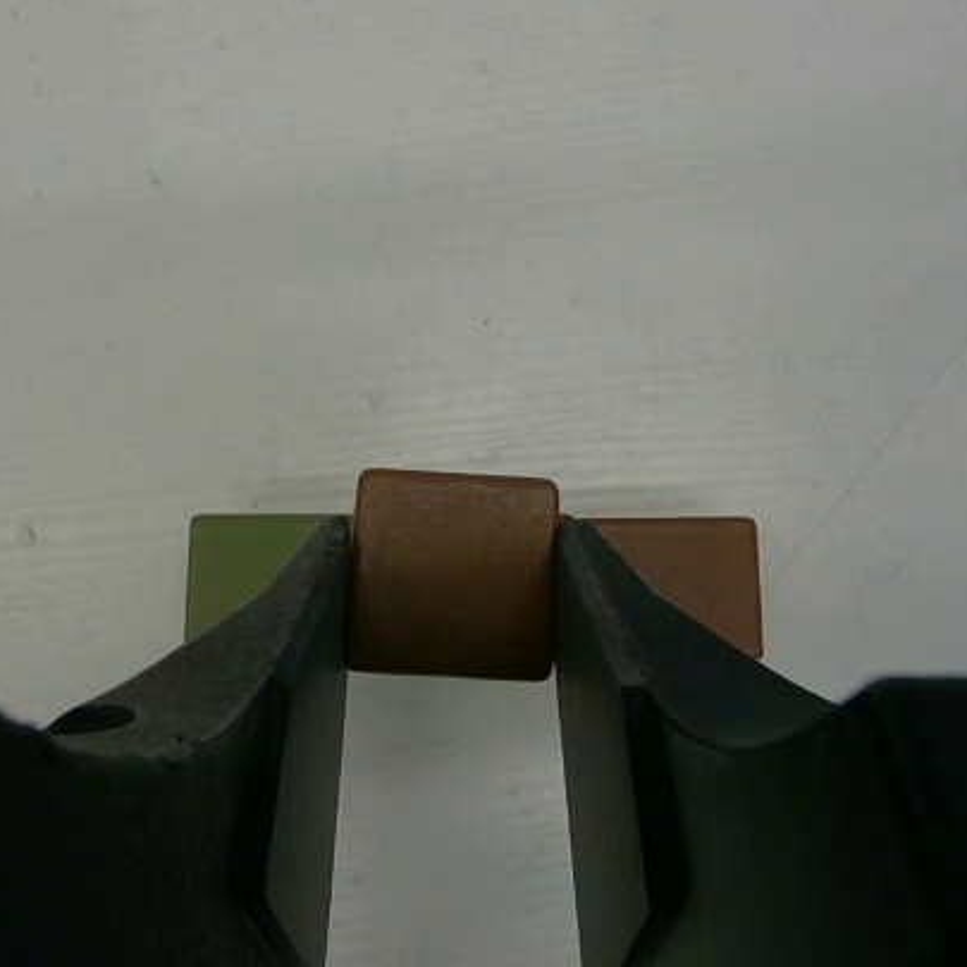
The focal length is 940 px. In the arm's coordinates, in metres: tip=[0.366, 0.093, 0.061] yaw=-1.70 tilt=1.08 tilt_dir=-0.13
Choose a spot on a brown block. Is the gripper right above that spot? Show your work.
Brown block: pixel (452, 547)
Spot straight below the gripper: (459, 521)
Error right in the image ~ 0.000 m
Error up in the image ~ -0.005 m
Image right, in the arm's axes = (cos(yaw), sin(yaw)) = (cos(-1.70), sin(-1.70)) = (-0.129, -0.992)
Image up, in the arm's axes = (-sin(yaw), cos(yaw)) = (0.992, -0.129)
Move = error right * image right + error up * image up = 0.000 * (-0.129, -0.992) + (-0.005) * (0.992, -0.129) = (-0.005, 0.001) m
Goal = tip + move = (0.366, 0.093) + (-0.005, 0.001) = (0.361, 0.094) m
Distance to move = sqrt((-0.005)**2 + 0.001**2) = 0.005 m
Lined up (within 0.02 m)? 0.005 < 0.02, so yes
